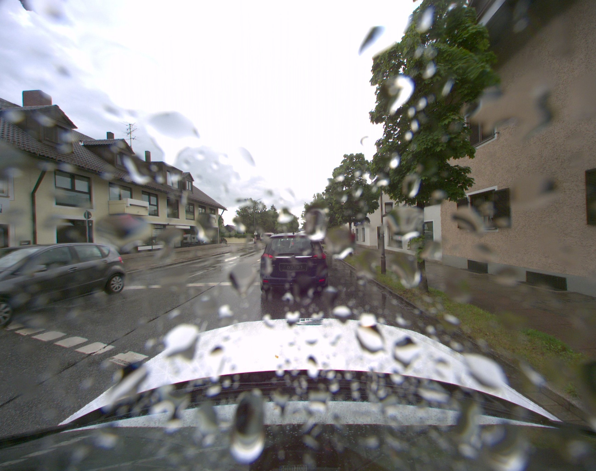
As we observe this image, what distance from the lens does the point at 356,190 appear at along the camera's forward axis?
12.2 m

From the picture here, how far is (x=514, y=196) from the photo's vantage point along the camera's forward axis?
252 inches

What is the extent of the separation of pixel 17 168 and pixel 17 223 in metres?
2.82

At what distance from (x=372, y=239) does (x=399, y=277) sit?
1603 cm

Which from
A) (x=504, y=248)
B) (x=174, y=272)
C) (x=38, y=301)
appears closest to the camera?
(x=38, y=301)

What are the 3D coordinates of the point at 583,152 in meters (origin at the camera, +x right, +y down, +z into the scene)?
(6.01, -1.72, 4.77)

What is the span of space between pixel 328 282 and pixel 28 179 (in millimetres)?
17246

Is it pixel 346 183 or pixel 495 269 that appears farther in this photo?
pixel 346 183

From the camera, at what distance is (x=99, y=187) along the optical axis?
16.1 m

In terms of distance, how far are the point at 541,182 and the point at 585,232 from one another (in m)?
1.51

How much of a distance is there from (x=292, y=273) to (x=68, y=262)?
535 centimetres

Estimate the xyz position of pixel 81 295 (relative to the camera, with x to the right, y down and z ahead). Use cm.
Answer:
(-553, 151, 557)

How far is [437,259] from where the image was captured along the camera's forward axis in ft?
34.8

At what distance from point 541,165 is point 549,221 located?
4.63 ft

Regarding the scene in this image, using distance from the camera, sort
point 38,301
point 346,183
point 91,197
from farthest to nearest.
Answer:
point 91,197 → point 346,183 → point 38,301

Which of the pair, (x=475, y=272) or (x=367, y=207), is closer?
(x=475, y=272)

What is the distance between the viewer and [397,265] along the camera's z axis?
10.7 m

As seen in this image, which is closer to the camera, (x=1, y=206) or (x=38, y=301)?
(x=38, y=301)

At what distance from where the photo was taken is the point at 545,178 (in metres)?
5.57

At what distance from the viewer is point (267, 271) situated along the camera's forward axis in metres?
5.44

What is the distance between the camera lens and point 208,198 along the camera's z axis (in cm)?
3613

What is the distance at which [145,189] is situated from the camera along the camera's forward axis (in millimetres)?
20634

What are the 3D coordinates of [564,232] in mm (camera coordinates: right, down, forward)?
(6096, -46, 5175)
